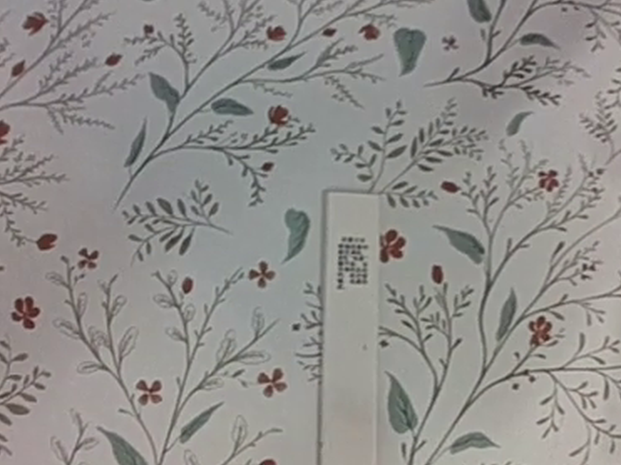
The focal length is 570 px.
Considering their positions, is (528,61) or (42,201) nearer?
(42,201)

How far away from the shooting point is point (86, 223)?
0.289 metres

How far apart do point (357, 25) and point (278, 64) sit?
54 mm

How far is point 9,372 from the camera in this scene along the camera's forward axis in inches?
10.60

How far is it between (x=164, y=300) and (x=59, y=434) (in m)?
0.091

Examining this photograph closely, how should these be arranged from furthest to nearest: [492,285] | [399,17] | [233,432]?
[399,17]
[492,285]
[233,432]

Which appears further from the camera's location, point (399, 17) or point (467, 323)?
point (399, 17)

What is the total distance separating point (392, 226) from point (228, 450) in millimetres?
144

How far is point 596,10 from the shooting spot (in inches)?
13.53

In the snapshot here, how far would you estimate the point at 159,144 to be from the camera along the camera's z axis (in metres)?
0.301

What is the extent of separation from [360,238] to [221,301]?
7.8cm

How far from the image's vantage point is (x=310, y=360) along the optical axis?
0.926ft

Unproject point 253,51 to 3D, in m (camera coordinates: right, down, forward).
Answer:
(-0.034, -0.104, 0.317)

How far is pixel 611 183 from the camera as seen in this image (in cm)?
31.5

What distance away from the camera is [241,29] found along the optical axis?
1.050 ft

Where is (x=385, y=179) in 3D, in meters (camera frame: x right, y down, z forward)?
(0.040, -0.028, 0.305)

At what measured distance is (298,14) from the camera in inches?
12.78

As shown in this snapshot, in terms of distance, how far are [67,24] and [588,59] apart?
0.334 m

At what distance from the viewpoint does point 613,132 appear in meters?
0.323

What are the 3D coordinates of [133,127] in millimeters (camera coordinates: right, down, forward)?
(-99, -57, 302)

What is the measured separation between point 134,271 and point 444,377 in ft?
0.553

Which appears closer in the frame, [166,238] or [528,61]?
[166,238]

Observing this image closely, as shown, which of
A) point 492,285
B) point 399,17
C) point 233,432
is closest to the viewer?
point 233,432
